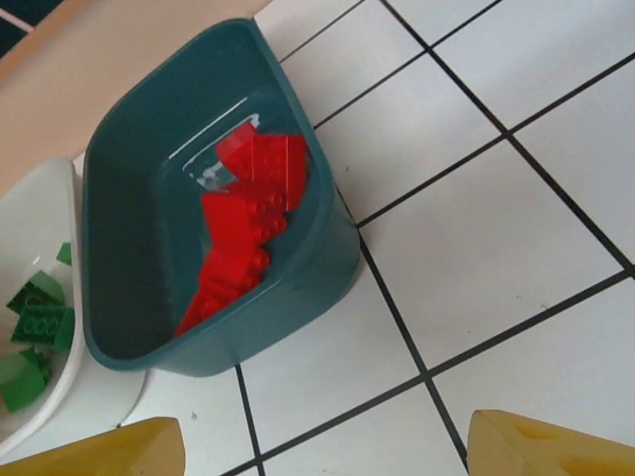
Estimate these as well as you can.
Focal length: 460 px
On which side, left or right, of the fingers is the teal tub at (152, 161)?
Hmm, left.
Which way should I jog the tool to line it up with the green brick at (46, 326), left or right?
Easy: left.
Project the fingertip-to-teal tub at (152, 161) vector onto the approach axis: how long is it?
It's 31.7 cm.
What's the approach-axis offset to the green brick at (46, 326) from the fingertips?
22.7 cm from the fingertips.
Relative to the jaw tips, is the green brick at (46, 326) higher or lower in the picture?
The green brick at (46, 326) is higher in the picture.
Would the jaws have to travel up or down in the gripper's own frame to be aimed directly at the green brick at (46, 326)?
Shift down.
